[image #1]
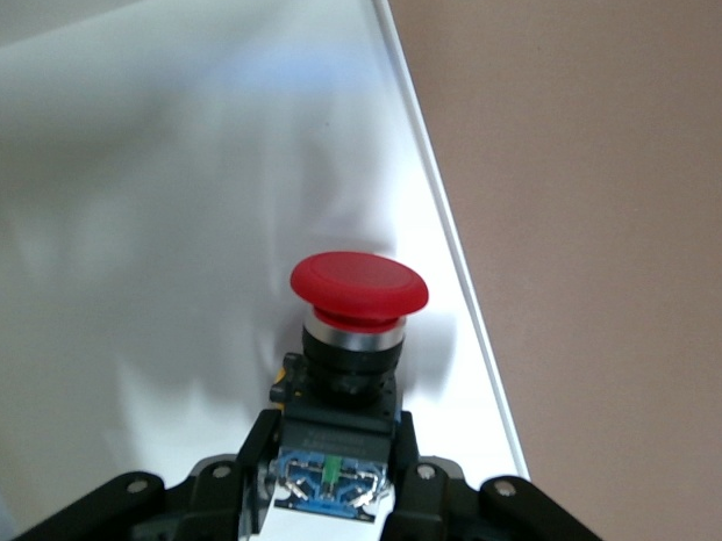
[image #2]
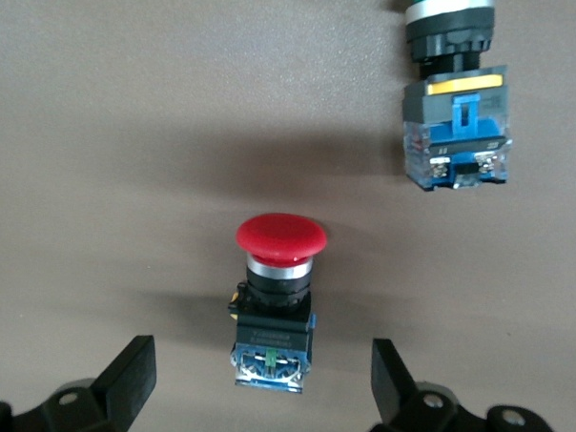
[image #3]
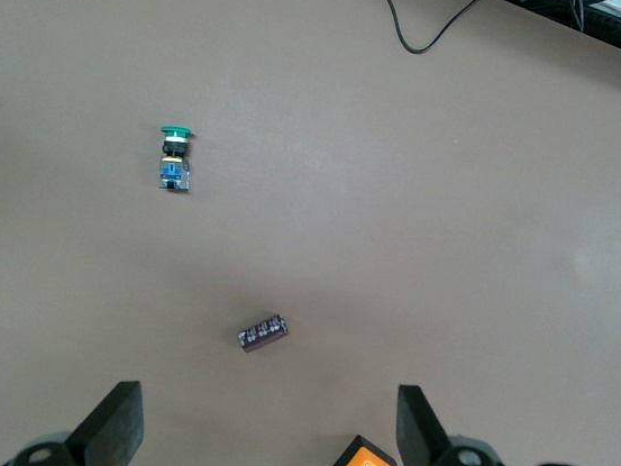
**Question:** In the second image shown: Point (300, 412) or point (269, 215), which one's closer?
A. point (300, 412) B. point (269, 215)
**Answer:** B

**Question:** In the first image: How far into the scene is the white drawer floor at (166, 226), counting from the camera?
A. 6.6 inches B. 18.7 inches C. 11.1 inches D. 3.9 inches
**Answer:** A

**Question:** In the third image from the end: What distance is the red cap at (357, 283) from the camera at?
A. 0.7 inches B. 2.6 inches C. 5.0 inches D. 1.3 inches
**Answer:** C

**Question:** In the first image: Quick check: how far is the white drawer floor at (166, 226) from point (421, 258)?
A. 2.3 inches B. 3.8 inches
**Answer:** B

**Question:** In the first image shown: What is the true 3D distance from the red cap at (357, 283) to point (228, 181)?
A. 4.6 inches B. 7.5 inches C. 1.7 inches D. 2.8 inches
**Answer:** D

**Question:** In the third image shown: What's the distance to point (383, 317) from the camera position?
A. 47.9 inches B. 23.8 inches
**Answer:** B

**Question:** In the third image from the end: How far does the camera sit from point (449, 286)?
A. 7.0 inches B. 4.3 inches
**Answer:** A

